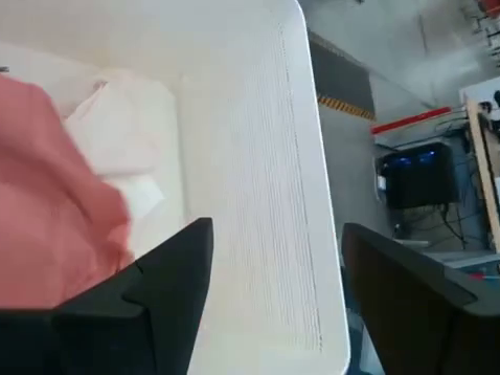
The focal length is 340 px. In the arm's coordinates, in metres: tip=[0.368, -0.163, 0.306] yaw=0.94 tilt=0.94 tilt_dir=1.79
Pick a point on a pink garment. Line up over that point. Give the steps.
Pink garment: at (28, 271)
Where the gripper would land: (47, 272)
Gap right in the picture ≈ -0.014 m
Gap up in the picture ≈ 0.000 m
Picture right, in the arm's axes = (cos(yaw), sin(yaw)) = (cos(0.94), sin(0.94)) = (0.590, 0.808)
Picture up, in the arm's axes = (-sin(yaw), cos(yaw)) = (-0.808, 0.590)
Move = gap right · picture right + gap up · picture up = -0.014 · (0.590, 0.808) + 0.000 · (-0.808, 0.590) = (-0.008, -0.011) m
Target = tip + move = (0.368, -0.163) + (-0.008, -0.011) = (0.360, -0.174) m
Length of the move = √((-0.008)² + (-0.011)²) = 0.014 m
Lined up to begin with (within 0.02 m)? 0.014 < 0.02, so yes
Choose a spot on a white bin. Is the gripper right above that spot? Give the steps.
White bin: at (221, 46)
Where the gripper would land: (47, 272)
Gap right in the picture ≈ 0.129 m
Gap up in the picture ≈ 0.266 m
Picture right, in the arm's axes = (cos(yaw), sin(yaw)) = (cos(0.94), sin(0.94)) = (0.590, 0.808)
Picture up, in the arm's axes = (-sin(yaw), cos(yaw)) = (-0.808, 0.590)
Move = gap right · picture right + gap up · picture up = 0.129 · (0.590, 0.808) + 0.266 · (-0.808, 0.590) = (-0.139, 0.261) m
Target = tip + move = (0.368, -0.163) + (-0.139, 0.261) = (0.229, 0.098) m
Length of the move = √((-0.139)² + 0.261²) = 0.296 m
Lined up (within 0.02 m)? 0.296 ≥ 0.02, so no
